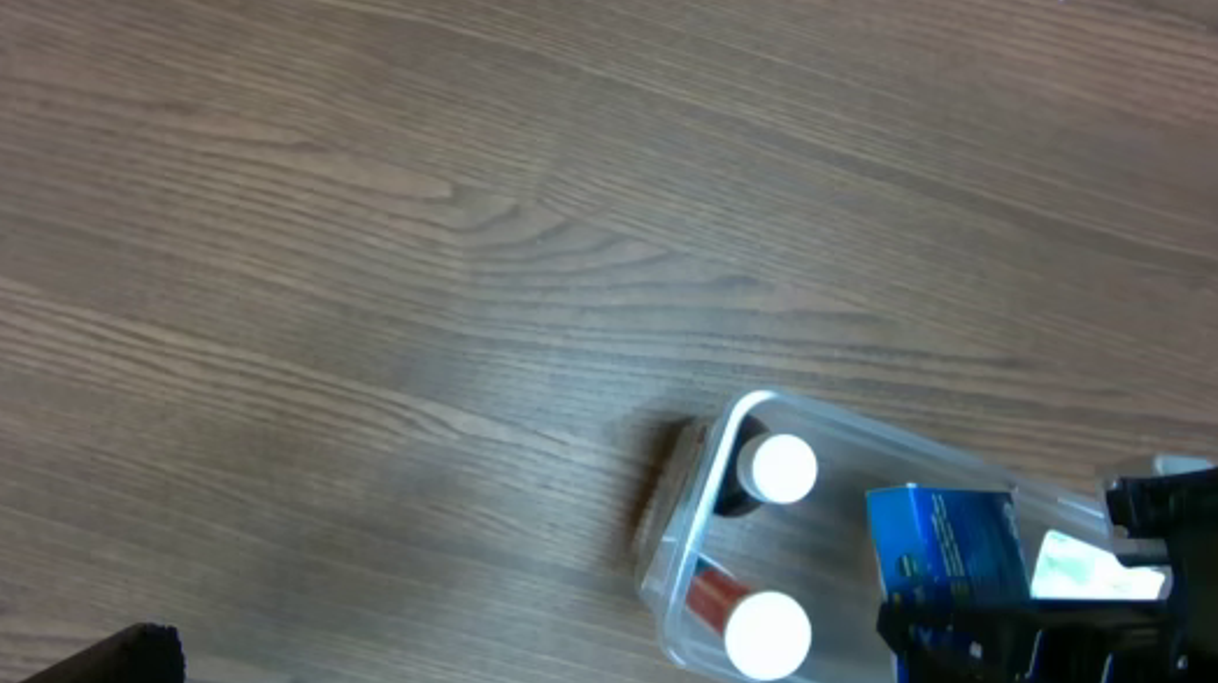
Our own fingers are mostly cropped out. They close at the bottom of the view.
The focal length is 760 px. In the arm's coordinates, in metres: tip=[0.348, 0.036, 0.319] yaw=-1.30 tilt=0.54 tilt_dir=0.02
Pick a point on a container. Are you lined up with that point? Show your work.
Container: at (798, 547)
Spot straight below the gripper: (452, 501)
Error right in the picture ≈ 0.200 m
Error up in the picture ≈ -0.027 m
Picture right, in the arm's axes = (cos(yaw), sin(yaw)) = (cos(-1.30), sin(-1.30)) = (0.267, -0.964)
Picture up, in the arm's axes = (-sin(yaw), cos(yaw)) = (0.964, 0.267)
Move = error right × picture right + error up × picture up = 0.200 × (0.267, -0.964) + (-0.027) × (0.964, 0.267) = (0.027, -0.200) m
Goal = tip + move = (0.348, 0.036) + (0.027, -0.200) = (0.375, -0.164) m
Length of the move = √(0.027² + (-0.200)²) = 0.202 m
Lined up (within 0.02 m)? 0.202 ≥ 0.02, so no
